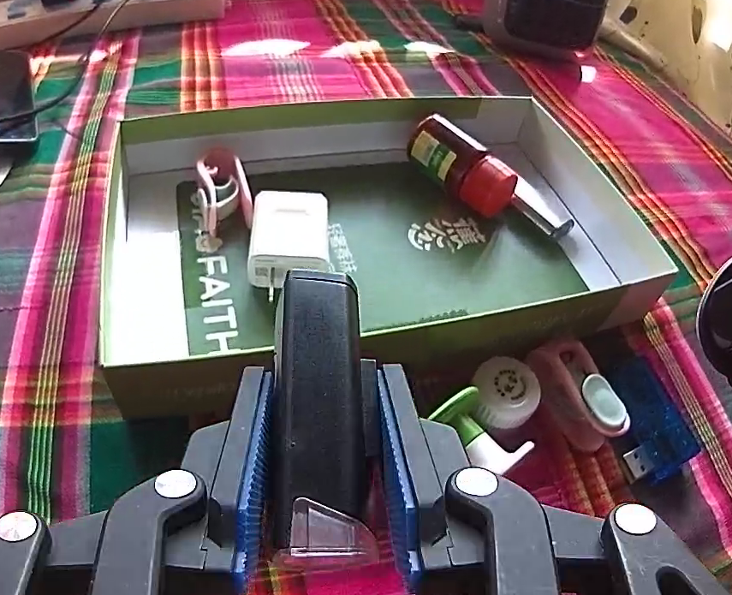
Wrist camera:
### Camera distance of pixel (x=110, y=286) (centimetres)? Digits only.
17.7

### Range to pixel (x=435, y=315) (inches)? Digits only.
8.8

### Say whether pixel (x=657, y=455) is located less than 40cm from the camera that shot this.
Yes

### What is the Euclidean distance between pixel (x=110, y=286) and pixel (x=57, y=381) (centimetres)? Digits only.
4.5

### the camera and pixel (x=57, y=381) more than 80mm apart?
Yes

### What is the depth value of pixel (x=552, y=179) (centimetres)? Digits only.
29.5

